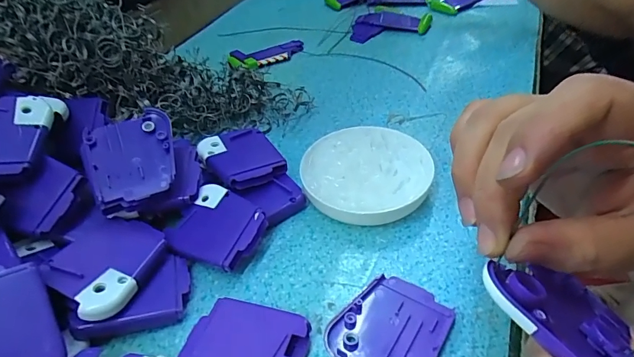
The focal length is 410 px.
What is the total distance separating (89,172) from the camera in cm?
25.9

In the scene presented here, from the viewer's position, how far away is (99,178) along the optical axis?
253mm

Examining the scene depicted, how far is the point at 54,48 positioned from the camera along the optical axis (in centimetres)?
30.4

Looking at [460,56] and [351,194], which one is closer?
[351,194]

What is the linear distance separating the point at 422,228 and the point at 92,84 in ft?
0.877

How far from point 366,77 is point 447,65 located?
85 millimetres

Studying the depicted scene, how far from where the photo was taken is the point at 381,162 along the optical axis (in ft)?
1.001

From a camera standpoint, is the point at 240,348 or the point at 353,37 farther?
the point at 353,37

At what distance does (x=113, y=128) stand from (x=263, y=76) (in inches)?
6.31

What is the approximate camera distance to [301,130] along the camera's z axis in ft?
1.191

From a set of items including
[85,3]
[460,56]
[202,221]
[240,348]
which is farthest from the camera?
[460,56]

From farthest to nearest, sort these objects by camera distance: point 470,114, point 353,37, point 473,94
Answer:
point 353,37 → point 473,94 → point 470,114

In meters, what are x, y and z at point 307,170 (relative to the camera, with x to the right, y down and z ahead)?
(-0.006, -0.006, 0.289)

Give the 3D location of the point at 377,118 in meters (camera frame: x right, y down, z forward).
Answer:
(0.054, -0.054, 0.367)

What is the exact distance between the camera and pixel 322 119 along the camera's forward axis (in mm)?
373

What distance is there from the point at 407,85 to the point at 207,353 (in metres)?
0.303

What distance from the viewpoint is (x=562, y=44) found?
0.591 metres

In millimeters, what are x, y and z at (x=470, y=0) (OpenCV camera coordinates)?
(205, -237, 548)

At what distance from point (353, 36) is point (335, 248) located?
12.77 inches

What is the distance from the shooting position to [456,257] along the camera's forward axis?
25.0cm

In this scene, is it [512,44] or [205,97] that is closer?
[205,97]

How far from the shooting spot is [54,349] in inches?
7.59

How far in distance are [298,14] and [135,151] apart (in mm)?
352
